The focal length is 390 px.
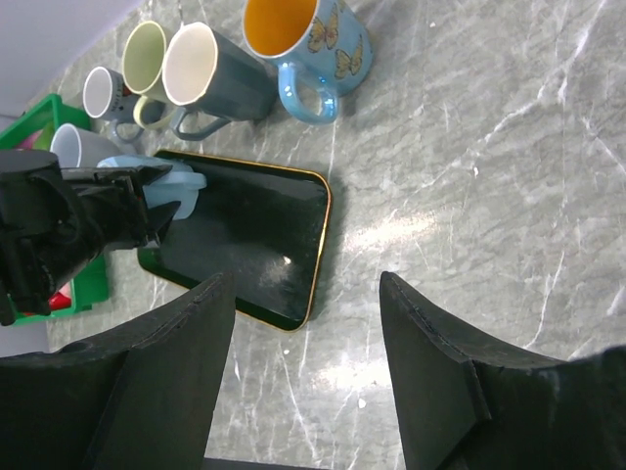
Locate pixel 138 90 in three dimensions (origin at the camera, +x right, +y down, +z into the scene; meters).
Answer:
(-0.229, -0.179, 0.480)

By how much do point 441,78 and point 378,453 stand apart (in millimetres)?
385

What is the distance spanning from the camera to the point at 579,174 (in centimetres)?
31.2

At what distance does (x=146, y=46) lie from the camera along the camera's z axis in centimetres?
49.2

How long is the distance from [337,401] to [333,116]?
30.9 cm

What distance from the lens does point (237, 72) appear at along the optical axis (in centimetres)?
39.7

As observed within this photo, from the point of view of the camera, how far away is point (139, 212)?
1.323 feet

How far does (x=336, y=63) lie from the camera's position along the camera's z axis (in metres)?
0.36

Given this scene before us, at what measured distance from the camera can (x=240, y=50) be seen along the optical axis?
1.333ft

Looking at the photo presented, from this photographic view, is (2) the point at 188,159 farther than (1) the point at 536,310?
Yes

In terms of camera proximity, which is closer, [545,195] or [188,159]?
[545,195]

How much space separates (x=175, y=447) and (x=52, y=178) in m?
0.28

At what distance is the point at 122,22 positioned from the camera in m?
0.64

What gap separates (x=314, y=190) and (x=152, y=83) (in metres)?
0.24

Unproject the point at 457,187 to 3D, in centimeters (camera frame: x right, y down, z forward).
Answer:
(12.9, -4.3, 36.2)

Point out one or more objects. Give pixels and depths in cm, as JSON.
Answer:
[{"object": "mug", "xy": [181, 186], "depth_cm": 48.8}]

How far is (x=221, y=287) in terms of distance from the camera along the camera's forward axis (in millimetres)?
127

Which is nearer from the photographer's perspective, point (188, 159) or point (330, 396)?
point (330, 396)
